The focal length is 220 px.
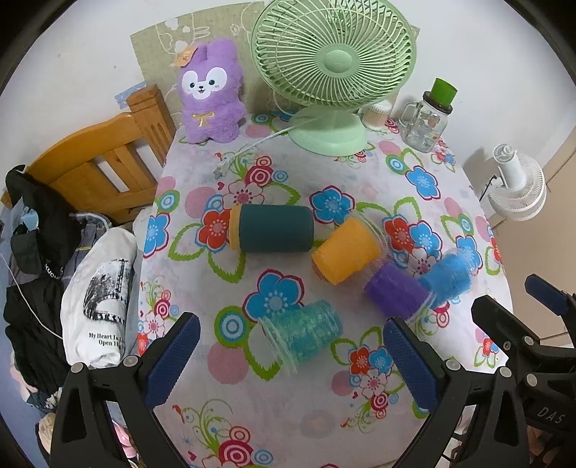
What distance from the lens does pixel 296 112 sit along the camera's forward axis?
18.16 inches

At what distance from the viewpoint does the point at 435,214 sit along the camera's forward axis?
354 millimetres

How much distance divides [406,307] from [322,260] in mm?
118

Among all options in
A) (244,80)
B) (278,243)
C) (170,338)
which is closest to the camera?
(170,338)

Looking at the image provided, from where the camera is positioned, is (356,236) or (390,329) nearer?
(390,329)

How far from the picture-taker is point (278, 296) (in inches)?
11.64

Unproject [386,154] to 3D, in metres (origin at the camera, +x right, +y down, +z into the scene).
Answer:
(0.207, -0.204, 0.408)

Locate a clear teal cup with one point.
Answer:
[306,331]

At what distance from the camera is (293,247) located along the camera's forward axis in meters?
0.295

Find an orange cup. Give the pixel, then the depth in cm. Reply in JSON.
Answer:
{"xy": [346, 252], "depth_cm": 26.1}

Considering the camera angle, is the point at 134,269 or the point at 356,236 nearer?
the point at 356,236

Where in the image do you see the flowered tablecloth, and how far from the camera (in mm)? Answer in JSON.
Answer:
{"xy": [252, 414], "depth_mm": 231}

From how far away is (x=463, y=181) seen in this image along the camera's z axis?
39.7cm

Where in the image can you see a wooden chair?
[76,185]

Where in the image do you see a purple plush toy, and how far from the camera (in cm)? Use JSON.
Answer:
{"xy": [211, 94], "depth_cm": 31.0}

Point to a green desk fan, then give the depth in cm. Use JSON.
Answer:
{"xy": [331, 72], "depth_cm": 20.4}

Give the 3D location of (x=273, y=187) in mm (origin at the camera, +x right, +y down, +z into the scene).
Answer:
(-27, -108, 365)

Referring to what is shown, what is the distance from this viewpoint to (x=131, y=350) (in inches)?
14.34

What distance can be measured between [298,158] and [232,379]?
0.384 m

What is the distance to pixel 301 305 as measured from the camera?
0.955ft

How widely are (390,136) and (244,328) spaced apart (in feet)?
1.648

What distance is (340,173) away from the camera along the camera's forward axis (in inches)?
14.97

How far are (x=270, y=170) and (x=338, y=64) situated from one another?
0.225 metres
